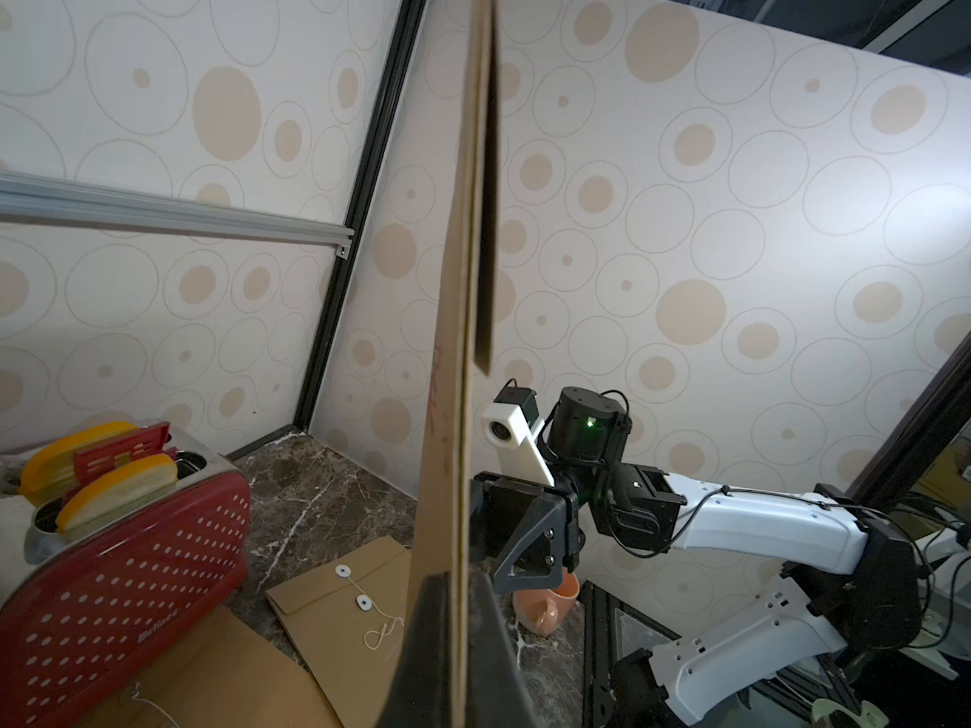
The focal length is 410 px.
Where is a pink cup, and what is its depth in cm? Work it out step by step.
Position in the image: (541, 605)
Opposite edges: (518, 620), (579, 591)
Span in the image = sqrt((579 - 518)^2 + (620 - 591)^2) = 68 px
Actual span ≈ 11.1 cm
Distance from the camera = focal length * actual span / span in the image = 410 * 11.1 / 68 = 66.9 cm
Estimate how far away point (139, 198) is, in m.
0.458
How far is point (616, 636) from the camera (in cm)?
74.2
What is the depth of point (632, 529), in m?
0.407
